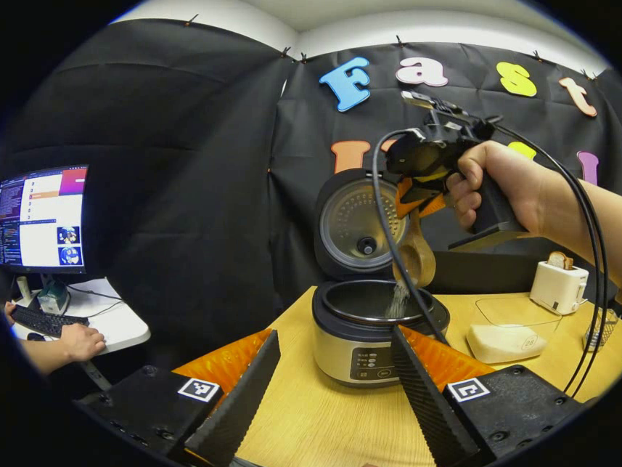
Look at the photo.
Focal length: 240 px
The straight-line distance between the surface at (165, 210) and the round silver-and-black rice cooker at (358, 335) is 74 centimetres.
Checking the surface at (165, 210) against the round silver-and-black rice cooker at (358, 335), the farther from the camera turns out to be the surface at (165, 210).
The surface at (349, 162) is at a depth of 81 centimetres.
